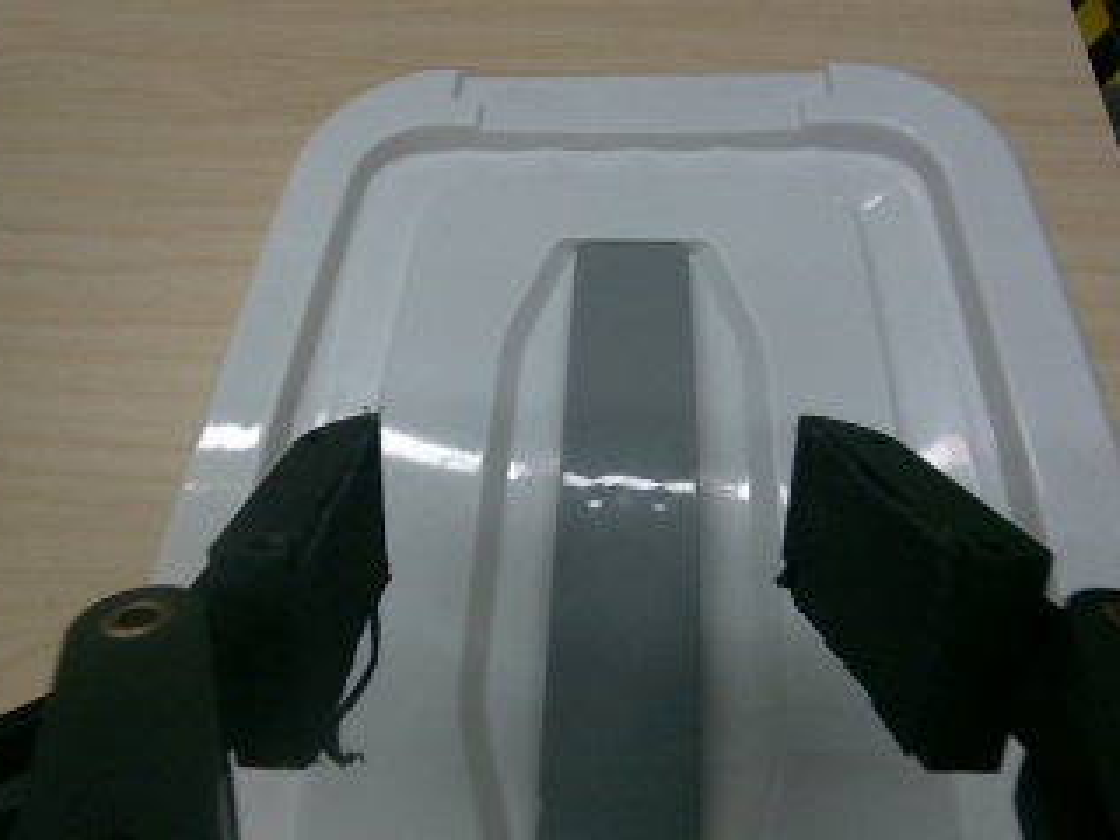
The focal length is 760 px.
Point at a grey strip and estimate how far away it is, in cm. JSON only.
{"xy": [624, 526], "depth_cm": 14.2}
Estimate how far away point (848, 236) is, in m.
0.173
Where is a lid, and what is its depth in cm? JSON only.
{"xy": [901, 264], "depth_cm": 16.8}
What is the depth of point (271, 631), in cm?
6.8
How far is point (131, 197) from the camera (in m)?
0.205
